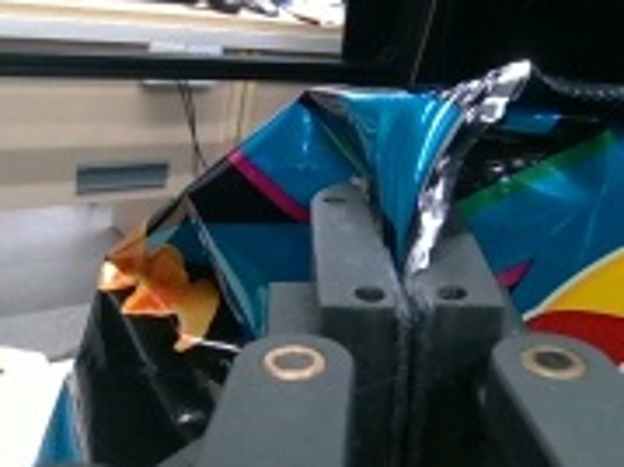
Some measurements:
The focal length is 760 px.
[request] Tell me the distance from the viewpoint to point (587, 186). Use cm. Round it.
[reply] Roughly 13cm from the viewpoint.
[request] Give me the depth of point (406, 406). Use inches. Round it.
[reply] It's roughly 3in from the lens.
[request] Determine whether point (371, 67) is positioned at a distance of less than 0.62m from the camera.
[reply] nope
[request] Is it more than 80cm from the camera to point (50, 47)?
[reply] yep
